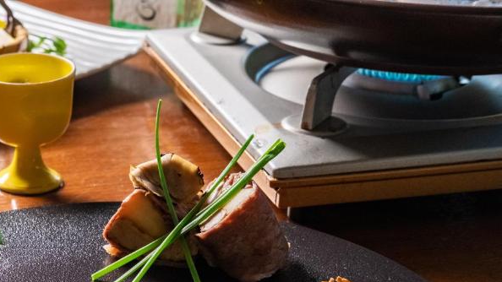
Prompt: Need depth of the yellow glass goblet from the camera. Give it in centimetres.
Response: 82.2

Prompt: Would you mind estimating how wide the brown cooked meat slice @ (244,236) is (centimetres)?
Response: 3.9

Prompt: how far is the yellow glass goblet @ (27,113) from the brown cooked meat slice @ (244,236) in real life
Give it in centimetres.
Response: 17.1

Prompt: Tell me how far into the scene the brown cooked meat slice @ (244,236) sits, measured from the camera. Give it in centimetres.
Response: 70.8

